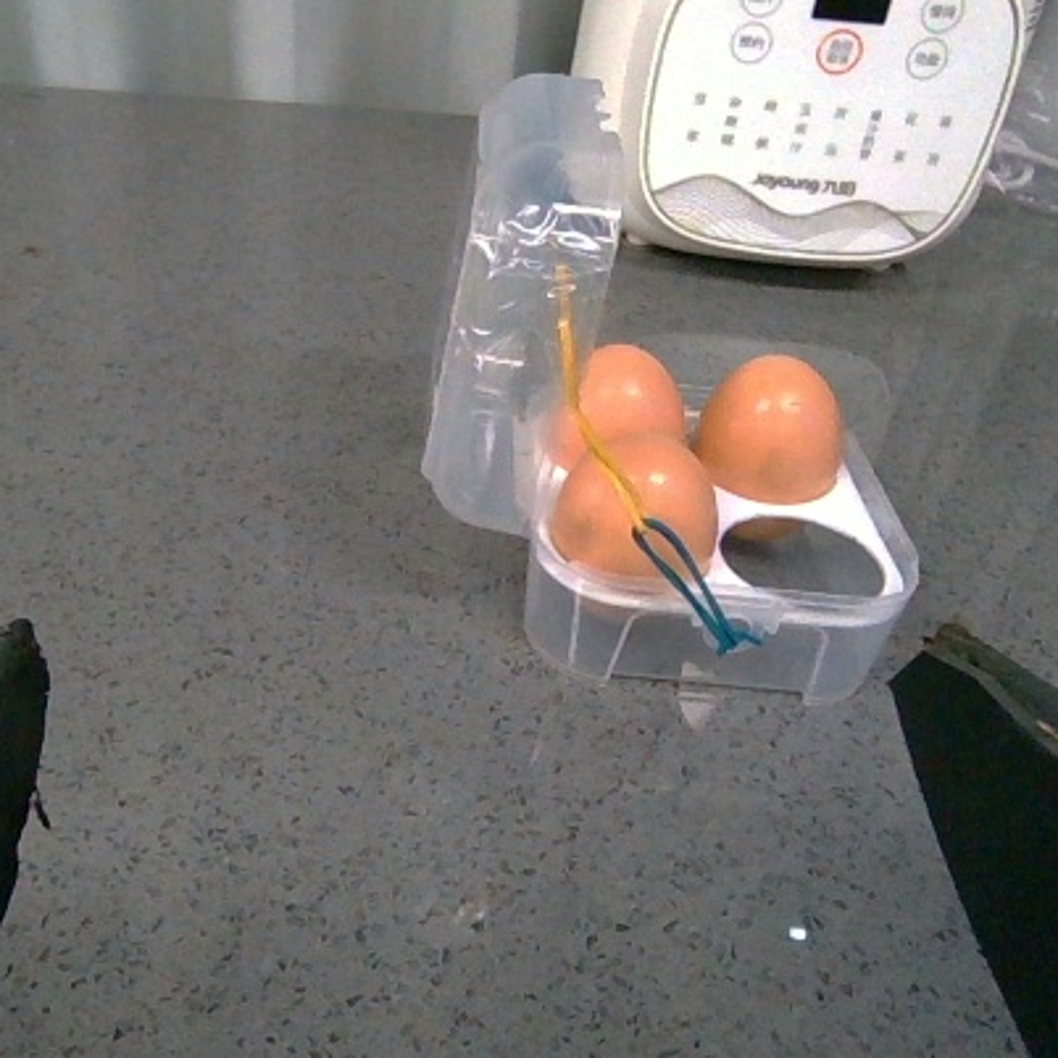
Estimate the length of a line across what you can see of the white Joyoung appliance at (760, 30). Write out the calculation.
Physical span: about 20.1 cm
Opposite edges: (580, 30), (1032, 30)
Apparent span = 1032 - 580 = 452 px
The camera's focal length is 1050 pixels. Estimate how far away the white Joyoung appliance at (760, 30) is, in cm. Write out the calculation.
Distance = focal length * physical span / apparent span = 1050 * 20.1 / 452 = 46.7 cm
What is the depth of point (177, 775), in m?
0.254
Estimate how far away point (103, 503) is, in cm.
34.5
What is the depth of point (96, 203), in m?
0.577
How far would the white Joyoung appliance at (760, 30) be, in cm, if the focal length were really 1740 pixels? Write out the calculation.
Distance = focal length * physical span / apparent span = 1740 * 20.1 / 452 = 77.4 cm
